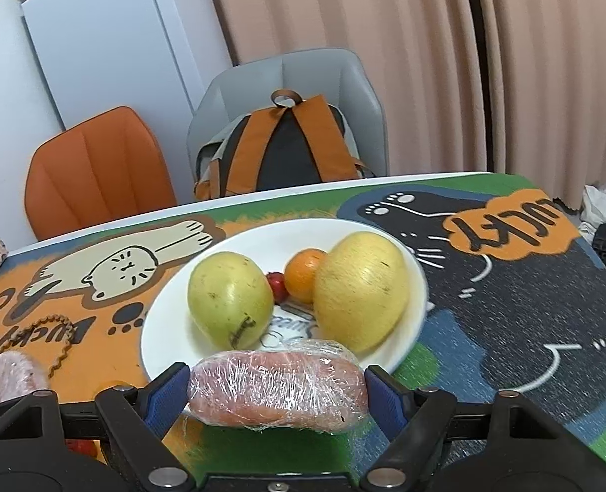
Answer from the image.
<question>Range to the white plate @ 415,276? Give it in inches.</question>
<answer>9.6in</answer>
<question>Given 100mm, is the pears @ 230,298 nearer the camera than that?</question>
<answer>nope</answer>
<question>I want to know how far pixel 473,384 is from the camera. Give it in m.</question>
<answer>0.207m</answer>
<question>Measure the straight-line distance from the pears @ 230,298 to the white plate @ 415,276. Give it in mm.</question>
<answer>125mm</answer>
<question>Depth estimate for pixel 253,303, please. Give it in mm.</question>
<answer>243mm</answer>
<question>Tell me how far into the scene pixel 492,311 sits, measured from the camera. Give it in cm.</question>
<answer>25.3cm</answer>
